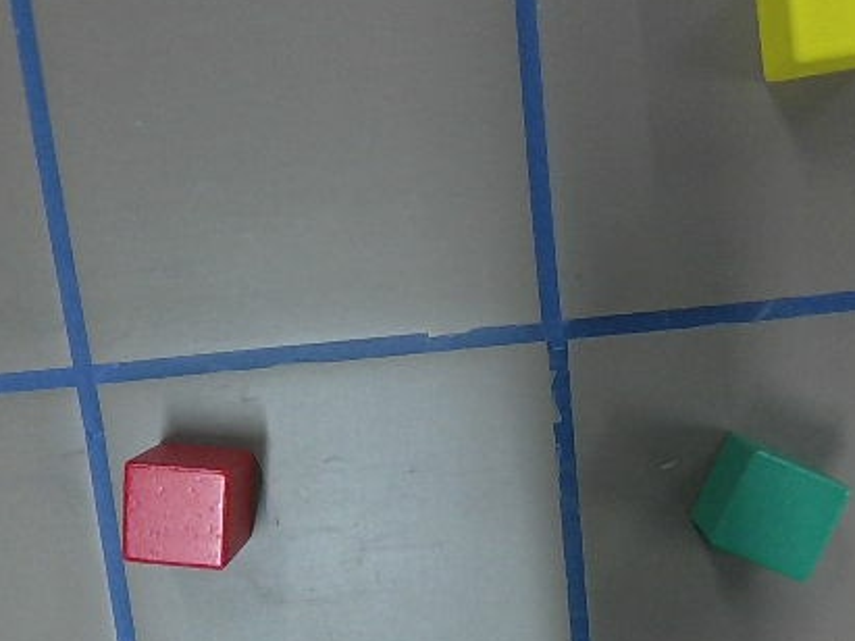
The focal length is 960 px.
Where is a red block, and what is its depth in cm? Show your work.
Position in the image: (188, 504)
Opposite edges: (123, 500), (253, 510)
Size in the image = sqrt((253 - 123)^2 + (510 - 500)^2) = 130 px
Actual size: about 6.3 cm
Distance from the camera = focal length * actual size / size in the image = 960 * 6.3 / 130 = 46.5 cm
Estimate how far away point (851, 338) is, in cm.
47.6
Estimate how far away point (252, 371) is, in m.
0.488
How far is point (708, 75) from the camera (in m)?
0.457
